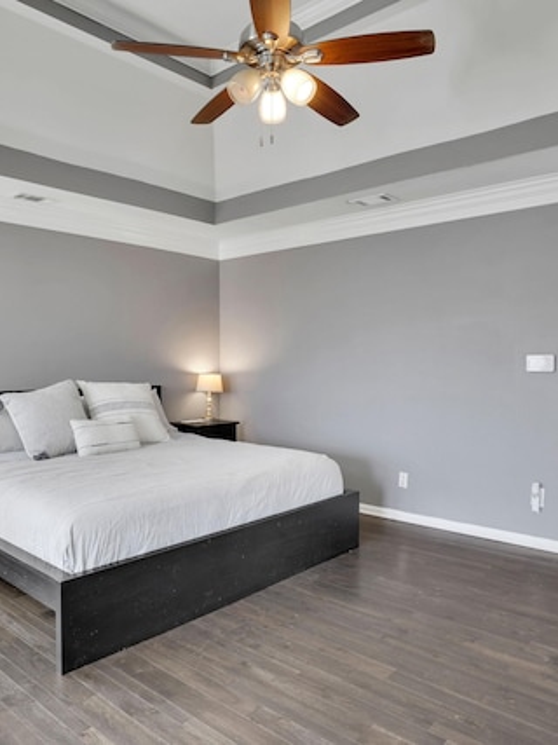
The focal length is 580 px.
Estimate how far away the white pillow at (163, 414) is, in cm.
475.4
